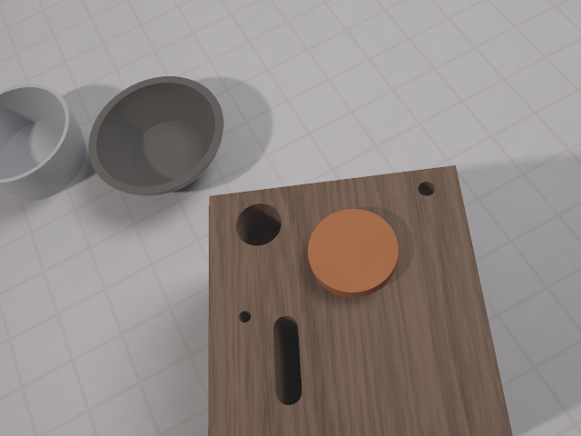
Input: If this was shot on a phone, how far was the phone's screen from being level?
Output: 27 deg.
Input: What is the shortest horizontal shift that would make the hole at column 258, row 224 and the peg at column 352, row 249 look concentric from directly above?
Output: 42 mm.
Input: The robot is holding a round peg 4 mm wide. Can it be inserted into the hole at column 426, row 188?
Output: Yes.
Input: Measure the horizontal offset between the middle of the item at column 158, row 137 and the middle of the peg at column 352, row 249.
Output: 152 mm.
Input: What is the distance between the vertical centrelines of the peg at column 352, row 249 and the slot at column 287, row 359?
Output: 49 mm.
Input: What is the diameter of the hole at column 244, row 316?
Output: 5 mm.
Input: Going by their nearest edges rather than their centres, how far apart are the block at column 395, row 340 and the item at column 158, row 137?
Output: 46 mm.
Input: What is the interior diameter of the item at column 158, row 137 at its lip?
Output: 71 mm.
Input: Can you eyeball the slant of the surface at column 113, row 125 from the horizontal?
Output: 62 deg.
